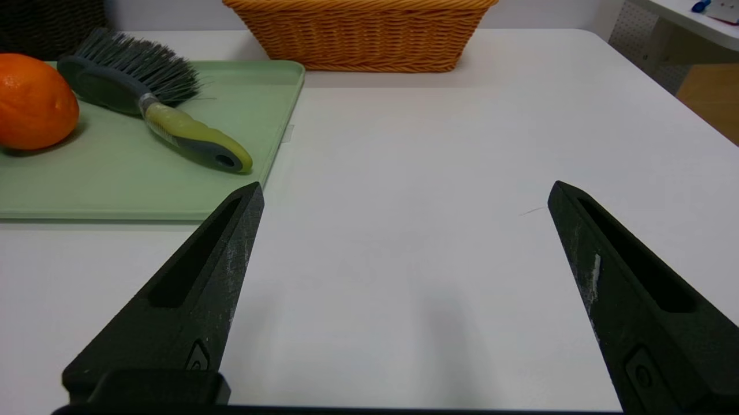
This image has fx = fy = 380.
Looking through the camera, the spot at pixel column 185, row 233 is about 26 cm away.
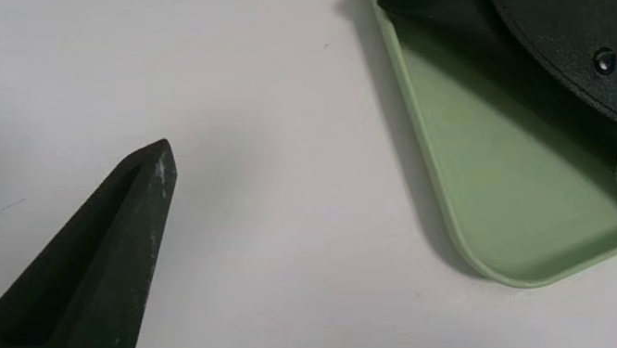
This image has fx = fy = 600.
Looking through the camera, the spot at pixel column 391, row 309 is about 23 cm away.
